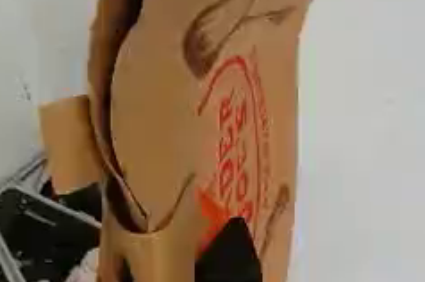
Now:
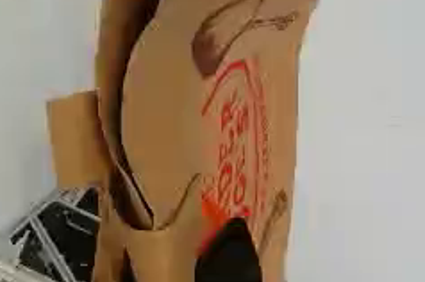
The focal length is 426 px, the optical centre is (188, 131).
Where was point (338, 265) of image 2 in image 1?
[328, 251]
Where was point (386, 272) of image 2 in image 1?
[379, 258]
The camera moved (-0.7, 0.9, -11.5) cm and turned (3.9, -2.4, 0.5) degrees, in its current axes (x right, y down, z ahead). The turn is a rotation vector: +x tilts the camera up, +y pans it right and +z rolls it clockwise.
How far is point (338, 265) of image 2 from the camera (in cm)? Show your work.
Same point in image 1: (328, 251)
Lens distortion: small
With the camera's turn undone = (328, 251) rotated by (-3.9, 2.4, -0.5) degrees = (353, 284)
Parallax in y = 284 - 265 = 19 px
Pixels from centre = 284 - 131 = 153 px
Depth = (focal length · move down - pixels from centre · move ahead) / parallax = (426 · 0.9 - 153 · (-11.5)) / 19 = (383.4 - (-1759.5)) / 19 = 2142.9 / 19 = 112.8 cm
